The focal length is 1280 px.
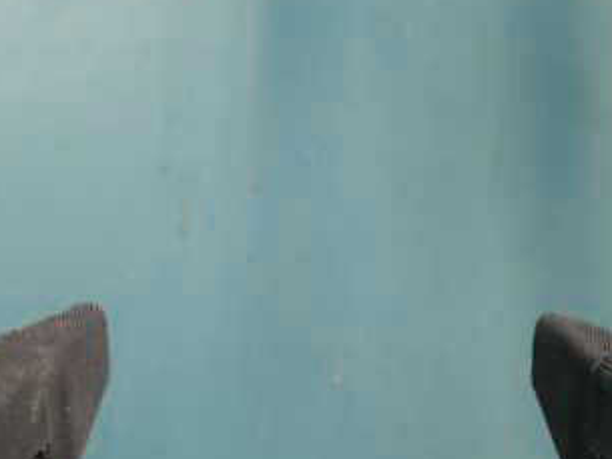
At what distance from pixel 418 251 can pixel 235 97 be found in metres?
0.05

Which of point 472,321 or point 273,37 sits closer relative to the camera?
point 472,321

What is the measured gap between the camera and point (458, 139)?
278 mm

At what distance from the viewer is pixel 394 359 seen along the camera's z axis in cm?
25.4

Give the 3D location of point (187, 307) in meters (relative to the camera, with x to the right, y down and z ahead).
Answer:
(-0.024, 0.016, 0.255)

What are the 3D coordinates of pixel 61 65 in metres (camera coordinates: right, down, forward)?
(-0.053, -0.036, 0.278)

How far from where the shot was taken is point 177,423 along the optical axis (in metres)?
0.24

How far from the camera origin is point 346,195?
10.62 inches

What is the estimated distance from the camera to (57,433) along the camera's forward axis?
0.478ft

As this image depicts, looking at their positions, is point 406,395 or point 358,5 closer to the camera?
point 406,395

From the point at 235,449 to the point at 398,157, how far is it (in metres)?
0.07

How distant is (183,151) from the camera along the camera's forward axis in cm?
27.1

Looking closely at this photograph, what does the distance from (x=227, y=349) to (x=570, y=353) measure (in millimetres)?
117

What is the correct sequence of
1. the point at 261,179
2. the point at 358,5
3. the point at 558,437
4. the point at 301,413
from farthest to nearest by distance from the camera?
the point at 358,5 > the point at 261,179 > the point at 301,413 > the point at 558,437

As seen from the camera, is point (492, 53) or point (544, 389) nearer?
point (544, 389)

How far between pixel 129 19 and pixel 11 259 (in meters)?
0.06

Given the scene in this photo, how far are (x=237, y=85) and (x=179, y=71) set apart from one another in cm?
1.3

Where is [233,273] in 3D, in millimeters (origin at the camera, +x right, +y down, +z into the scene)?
(-15, 9, 259)

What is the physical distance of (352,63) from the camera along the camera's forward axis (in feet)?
0.93

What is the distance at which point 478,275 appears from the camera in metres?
0.26

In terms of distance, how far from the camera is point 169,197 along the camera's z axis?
266 mm

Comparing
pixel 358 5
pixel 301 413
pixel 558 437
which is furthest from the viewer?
pixel 358 5

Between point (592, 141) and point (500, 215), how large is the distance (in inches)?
1.14
